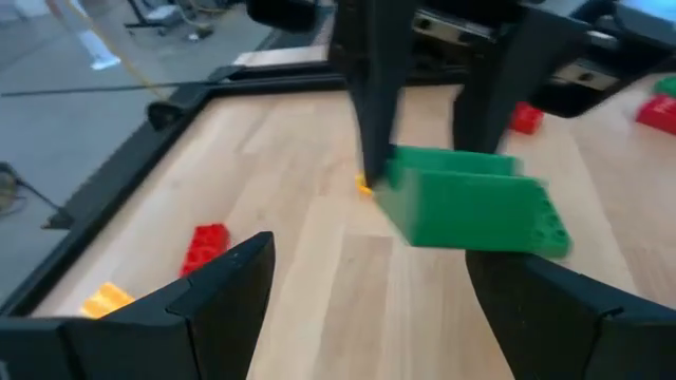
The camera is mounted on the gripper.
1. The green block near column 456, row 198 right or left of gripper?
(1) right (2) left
(1)
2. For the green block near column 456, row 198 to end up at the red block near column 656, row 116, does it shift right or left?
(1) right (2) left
(1)
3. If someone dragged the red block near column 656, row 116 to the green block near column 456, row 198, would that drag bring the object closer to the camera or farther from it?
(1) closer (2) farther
(1)
